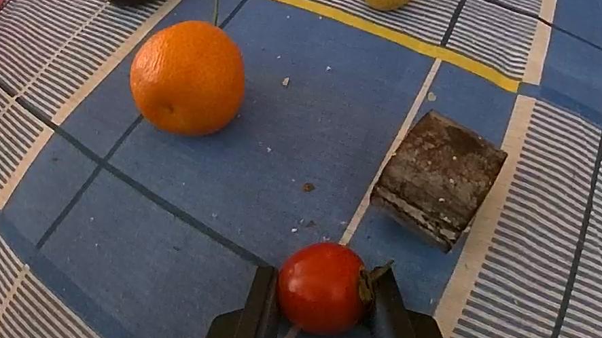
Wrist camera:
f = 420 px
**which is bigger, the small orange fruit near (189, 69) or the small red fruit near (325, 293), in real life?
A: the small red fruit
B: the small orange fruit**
B

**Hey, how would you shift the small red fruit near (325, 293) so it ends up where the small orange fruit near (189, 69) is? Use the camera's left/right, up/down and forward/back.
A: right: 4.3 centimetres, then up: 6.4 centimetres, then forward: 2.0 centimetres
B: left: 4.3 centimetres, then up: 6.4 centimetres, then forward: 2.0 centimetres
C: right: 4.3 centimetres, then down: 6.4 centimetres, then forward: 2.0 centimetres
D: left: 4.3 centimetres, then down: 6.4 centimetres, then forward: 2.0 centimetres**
B

